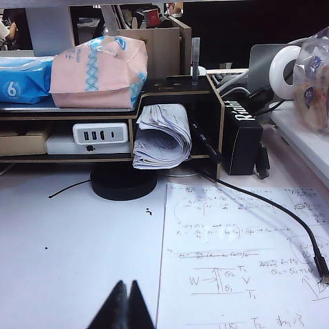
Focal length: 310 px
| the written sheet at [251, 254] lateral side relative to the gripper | right |
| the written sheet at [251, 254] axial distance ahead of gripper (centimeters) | 17.6 |
